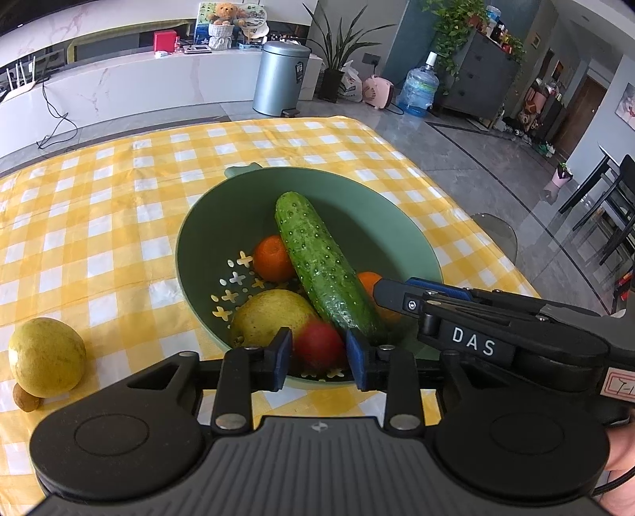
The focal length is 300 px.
Depth reading at the bowl seen at (421, 254)?
Answer: about 24.1 cm
Checking: how far is the tomato seen at (320, 344) from my camera right now?
Answer: about 15.5 cm
In this image, which is closer: the surface at (530, 186) or the surface at (184, 308)?
Answer: the surface at (184, 308)
Looking at this photo, what's the depth of the surface at (189, 242)?
Answer: about 19.1 cm
Checking: how far is the surface at (510, 75) from my camera right now?
Answer: about 222.9 cm
